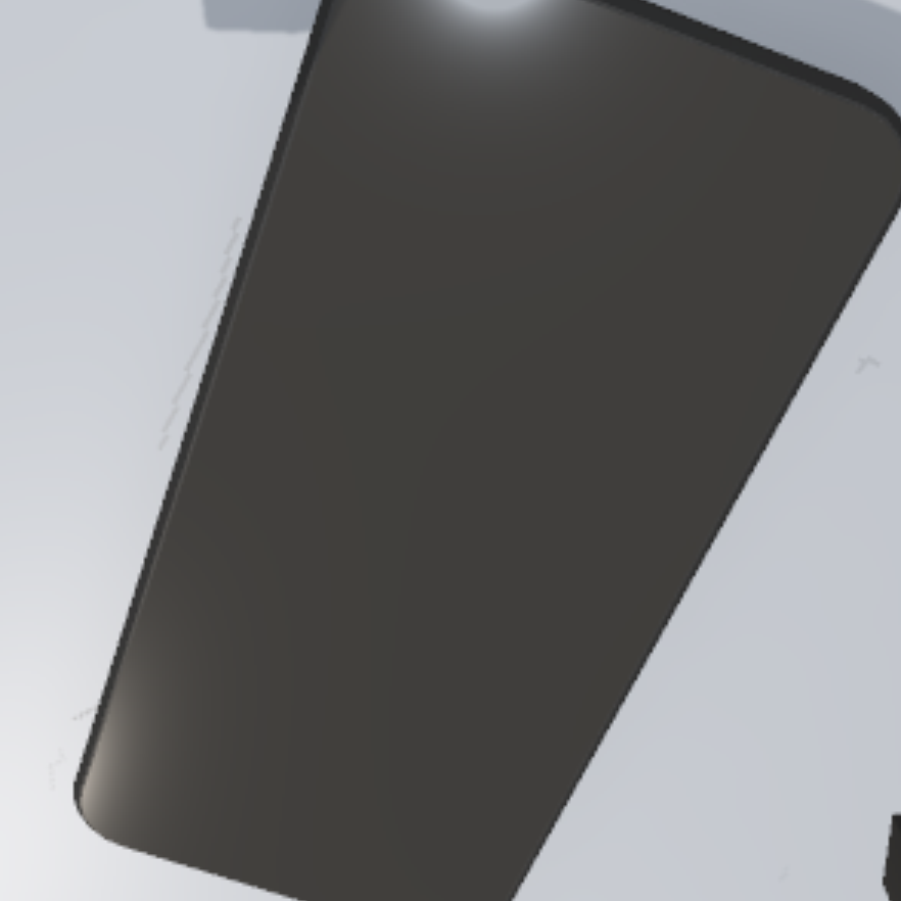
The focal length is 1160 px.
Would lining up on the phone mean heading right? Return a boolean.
true

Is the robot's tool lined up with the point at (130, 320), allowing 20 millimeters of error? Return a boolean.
false

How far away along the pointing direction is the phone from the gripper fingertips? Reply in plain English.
It's 53 millimeters.

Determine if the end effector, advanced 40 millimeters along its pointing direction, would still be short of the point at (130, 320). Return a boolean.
true

